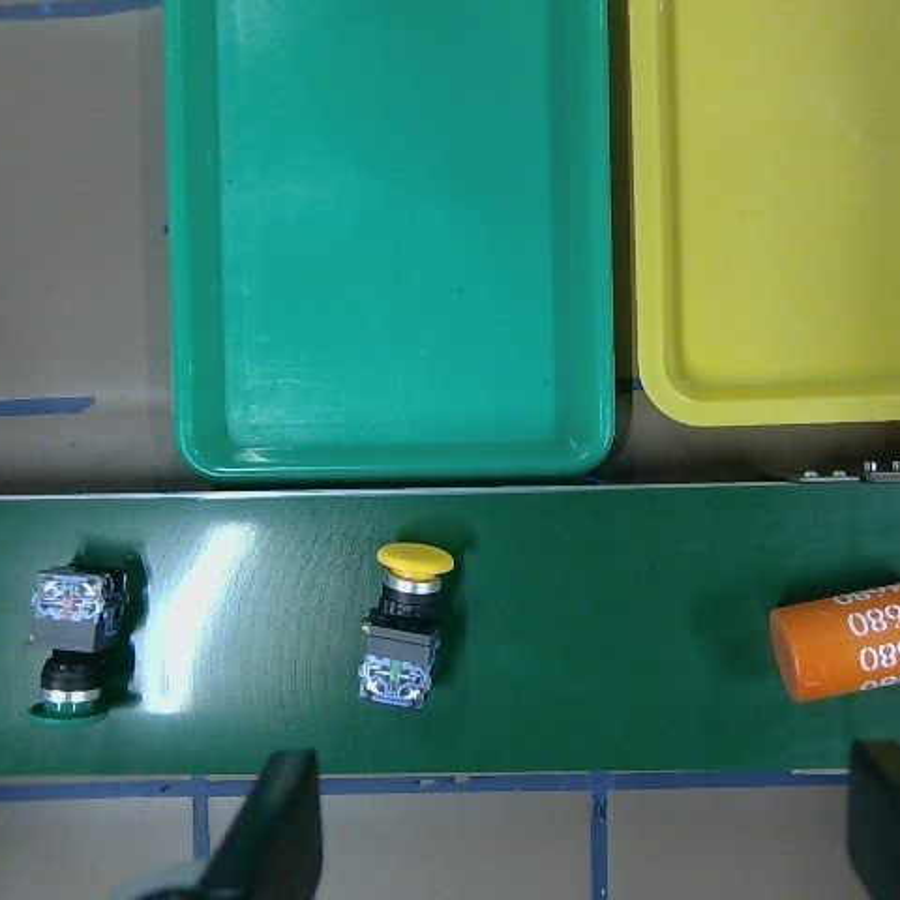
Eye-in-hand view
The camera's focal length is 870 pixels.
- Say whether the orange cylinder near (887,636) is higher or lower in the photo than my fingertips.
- Higher
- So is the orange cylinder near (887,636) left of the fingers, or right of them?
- Right
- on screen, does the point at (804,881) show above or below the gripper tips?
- Below
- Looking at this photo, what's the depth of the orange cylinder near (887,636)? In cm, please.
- 43.2 centimetres
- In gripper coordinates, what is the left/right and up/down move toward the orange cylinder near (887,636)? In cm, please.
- Right by 17.2 centimetres, down by 6.4 centimetres
